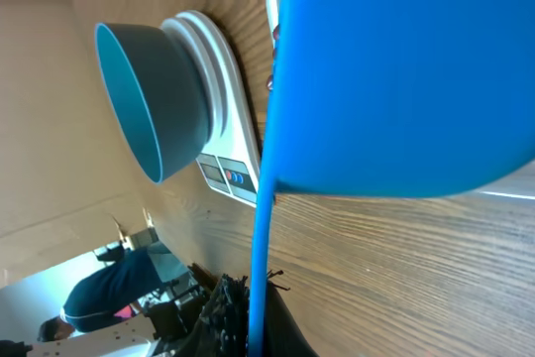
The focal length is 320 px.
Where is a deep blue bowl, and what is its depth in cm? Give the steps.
Location: (153, 84)
Endpoints: (131, 25), (184, 167)
Size in pixels = √((184 − 131)² + (167 − 25)²) = 152 px
Physical size ≈ 13.9 cm
Depth = focal length × physical size / size in pixels = 320 × 13.9 / 152 = 29.3 cm
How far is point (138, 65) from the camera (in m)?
0.263
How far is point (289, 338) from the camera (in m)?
0.060
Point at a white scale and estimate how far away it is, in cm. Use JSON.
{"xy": [228, 159], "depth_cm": 37.2}
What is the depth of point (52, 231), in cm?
102.8
